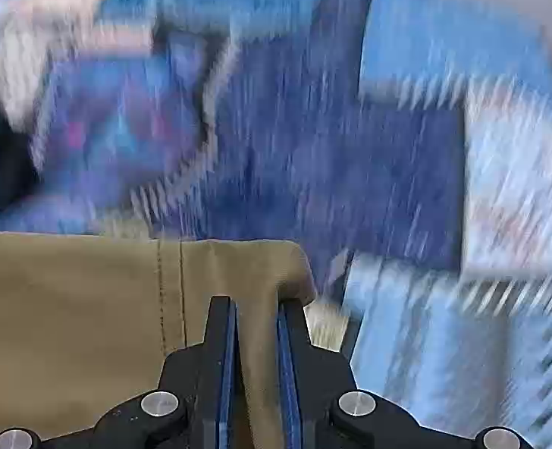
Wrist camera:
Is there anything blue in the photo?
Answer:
Yes, there is blue in the photo.
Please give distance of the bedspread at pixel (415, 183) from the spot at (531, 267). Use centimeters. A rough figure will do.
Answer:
The actual distance between the bedspread at pixel (415, 183) and the spot at (531, 267) is close to 10 centimetres.
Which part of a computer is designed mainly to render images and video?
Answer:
The graphics processor (GPU)
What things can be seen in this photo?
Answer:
Khaki cloth, blue patchwork fabric, black gripper jaws
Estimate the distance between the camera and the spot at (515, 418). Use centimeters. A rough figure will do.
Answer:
The camera sees the spot at (515, 418) at a depth of 20 centimetres.
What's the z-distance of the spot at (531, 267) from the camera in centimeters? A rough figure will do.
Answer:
The spot at (531, 267) is at a depth of 25 centimetres.
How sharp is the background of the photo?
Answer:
The background is blurry, with streaks that look like motion blur.
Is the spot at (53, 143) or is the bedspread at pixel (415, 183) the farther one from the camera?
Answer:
Of the pair the spot at (53, 143) and the bedspread at pixel (415, 183), the one farther out is the spot at (53, 143).
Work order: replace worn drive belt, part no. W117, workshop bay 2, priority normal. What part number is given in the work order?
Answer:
W117
